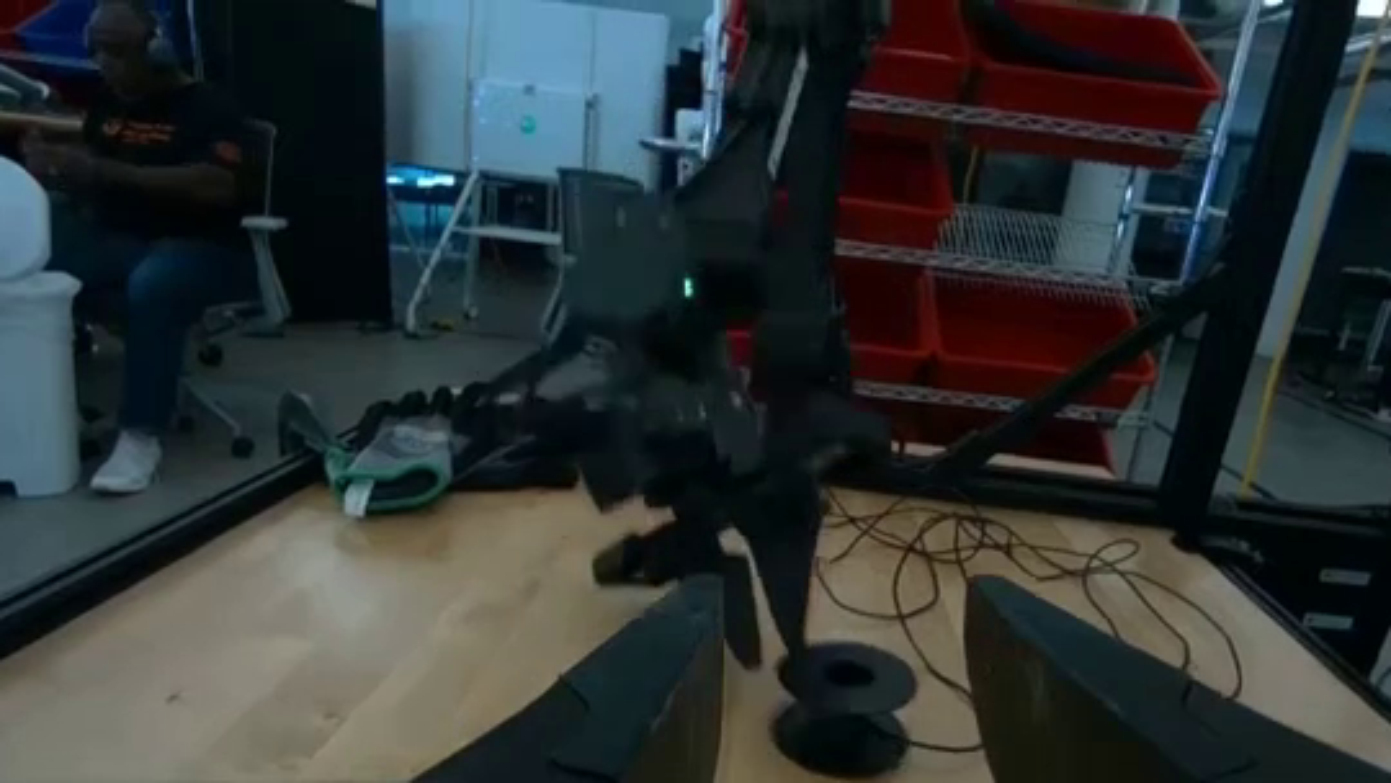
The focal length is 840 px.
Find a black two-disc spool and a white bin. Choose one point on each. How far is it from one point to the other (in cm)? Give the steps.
Black two-disc spool: pixel (851, 683), depth ≈ 39.5 cm
White bin: pixel (9, 323), depth ≈ 216.7 cm
Gap across the image ≈ 210.1 cm
Depth gap = 216.7 − 39.5 = 177.2 cm
Distance = √(gap across the image² + depth gap²) = √(210.1² + 177.2²) = 274.8 cm
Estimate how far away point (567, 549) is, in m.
0.57
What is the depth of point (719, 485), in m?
0.43
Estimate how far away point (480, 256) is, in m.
4.80
